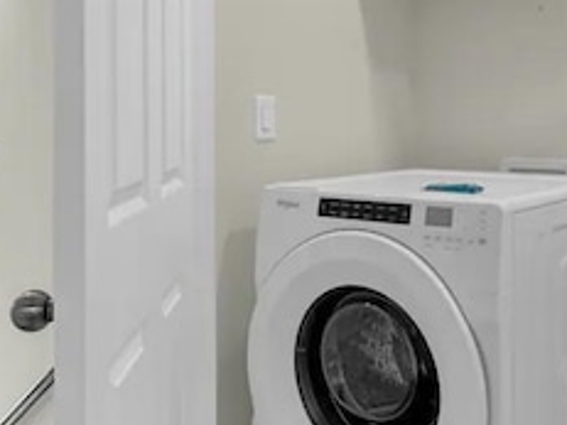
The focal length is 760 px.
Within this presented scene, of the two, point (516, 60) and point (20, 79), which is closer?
point (516, 60)

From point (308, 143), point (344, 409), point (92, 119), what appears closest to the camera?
point (92, 119)

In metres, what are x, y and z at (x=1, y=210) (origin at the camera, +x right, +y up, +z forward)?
(-1.62, 0.05, 4.70)

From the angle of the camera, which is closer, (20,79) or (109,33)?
(109,33)

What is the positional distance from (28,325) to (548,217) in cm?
127

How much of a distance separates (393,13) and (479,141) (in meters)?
0.49

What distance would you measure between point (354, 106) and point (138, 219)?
1.15 meters

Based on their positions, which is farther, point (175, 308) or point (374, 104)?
point (374, 104)

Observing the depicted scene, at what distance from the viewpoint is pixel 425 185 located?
1757mm

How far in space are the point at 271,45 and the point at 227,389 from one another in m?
0.86

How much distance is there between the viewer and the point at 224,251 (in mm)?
1903

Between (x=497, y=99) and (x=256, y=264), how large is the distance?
0.92 metres

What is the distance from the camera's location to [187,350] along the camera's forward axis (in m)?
1.69

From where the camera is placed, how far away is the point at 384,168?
232 cm

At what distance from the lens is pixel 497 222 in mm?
1379

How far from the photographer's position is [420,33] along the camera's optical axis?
7.83ft

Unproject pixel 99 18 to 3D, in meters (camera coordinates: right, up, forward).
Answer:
(-0.22, 0.24, 0.93)

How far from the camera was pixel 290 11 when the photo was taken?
6.49 feet

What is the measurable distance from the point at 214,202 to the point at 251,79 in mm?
322

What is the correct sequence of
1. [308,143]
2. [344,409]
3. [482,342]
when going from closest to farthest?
[482,342], [344,409], [308,143]

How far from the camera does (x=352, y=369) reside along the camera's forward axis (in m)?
1.74

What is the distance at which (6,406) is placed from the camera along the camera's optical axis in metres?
5.01

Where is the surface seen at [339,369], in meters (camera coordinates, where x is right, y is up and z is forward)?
(0.13, -0.34, 1.75)
